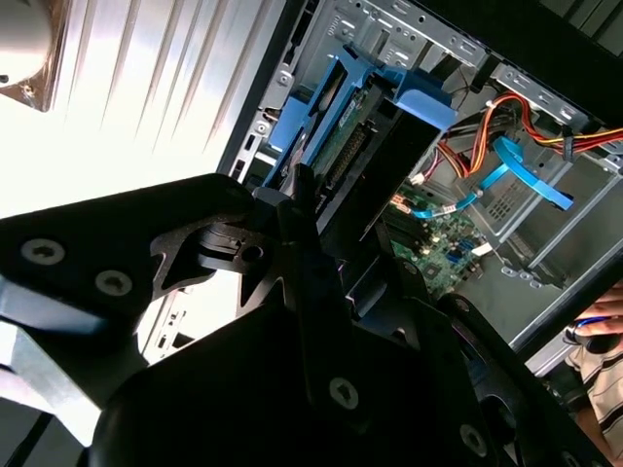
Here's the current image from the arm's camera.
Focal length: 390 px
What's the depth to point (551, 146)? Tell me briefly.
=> About 28.8 cm.
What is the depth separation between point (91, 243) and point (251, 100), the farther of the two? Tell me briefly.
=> 19.8 cm.
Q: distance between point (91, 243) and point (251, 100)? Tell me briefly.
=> Looks like 21.9 cm.
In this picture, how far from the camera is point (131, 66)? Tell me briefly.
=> Somewhere near 42.0 cm.
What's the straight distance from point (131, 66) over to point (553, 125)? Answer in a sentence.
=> They're about 42.7 cm apart.
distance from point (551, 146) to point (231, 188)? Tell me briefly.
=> approx 27.8 cm
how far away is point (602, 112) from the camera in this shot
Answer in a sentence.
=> I'd say 26.8 cm.
